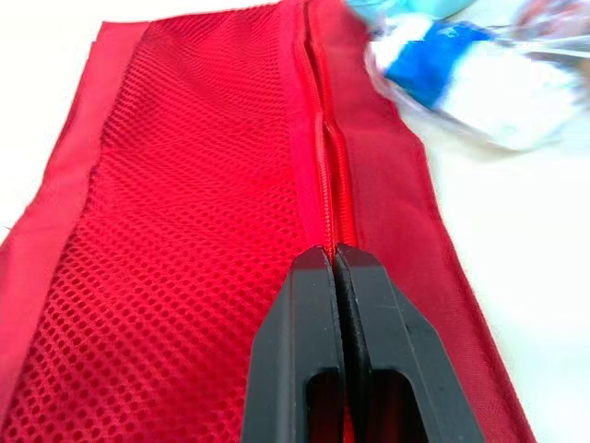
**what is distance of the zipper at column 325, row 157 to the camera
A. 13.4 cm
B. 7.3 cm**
A

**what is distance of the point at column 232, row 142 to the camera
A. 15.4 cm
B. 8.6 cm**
A

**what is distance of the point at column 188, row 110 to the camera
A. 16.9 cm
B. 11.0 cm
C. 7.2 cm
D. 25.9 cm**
A

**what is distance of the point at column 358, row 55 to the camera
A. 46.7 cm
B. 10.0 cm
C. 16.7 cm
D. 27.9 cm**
C

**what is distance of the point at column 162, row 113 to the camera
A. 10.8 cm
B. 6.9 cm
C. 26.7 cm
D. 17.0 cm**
D

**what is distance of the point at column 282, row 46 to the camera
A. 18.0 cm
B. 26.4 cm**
A

